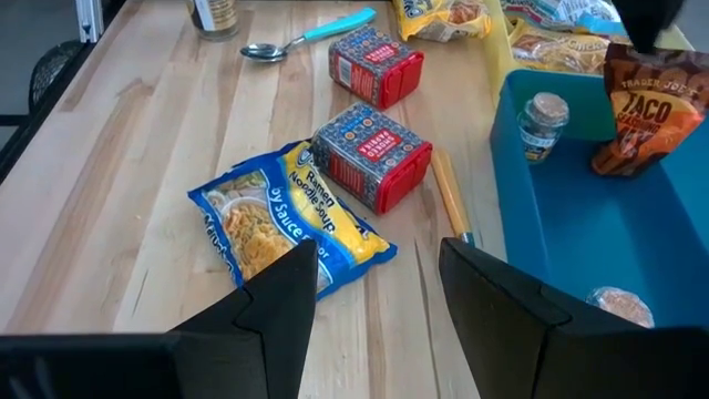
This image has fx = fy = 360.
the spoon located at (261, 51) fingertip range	39 cm.
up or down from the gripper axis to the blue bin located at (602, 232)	Down.
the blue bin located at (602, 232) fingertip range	28 cm.
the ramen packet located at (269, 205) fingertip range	18 cm.
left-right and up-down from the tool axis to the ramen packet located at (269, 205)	Left 7 cm and down 5 cm.
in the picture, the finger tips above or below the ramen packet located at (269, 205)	Below.
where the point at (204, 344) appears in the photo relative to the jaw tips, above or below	Below.
